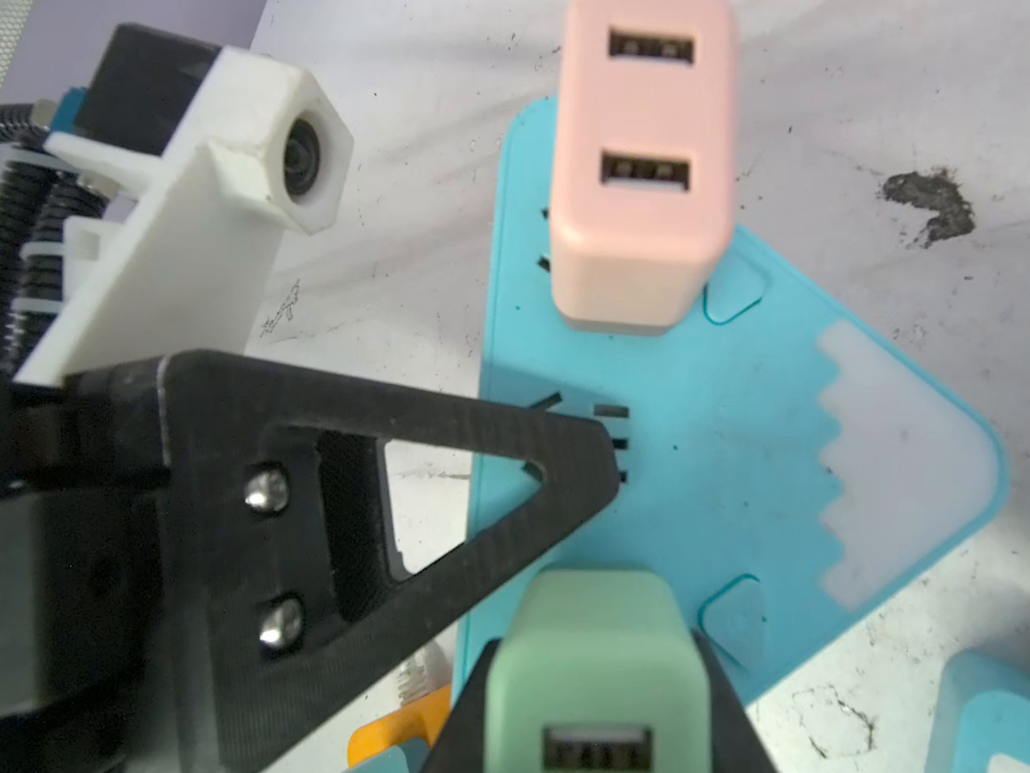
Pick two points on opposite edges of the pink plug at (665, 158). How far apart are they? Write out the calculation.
Real size ≈ 2.5 cm
Endpoints: (554, 151), (735, 163)
Size in the image = √((735 - 554)² + (163 - 151)²) = 181 px
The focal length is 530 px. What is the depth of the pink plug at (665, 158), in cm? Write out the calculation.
Depth = focal length · real size / size in the image = 530 · 2.5 / 181 = 7.3 cm
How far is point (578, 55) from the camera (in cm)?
7.4
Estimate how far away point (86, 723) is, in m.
0.079
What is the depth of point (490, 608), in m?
0.107
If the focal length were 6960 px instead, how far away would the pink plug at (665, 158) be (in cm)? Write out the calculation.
Depth = focal length · real size / size in the image = 6960 · 2.5 / 181 = 96.1 cm
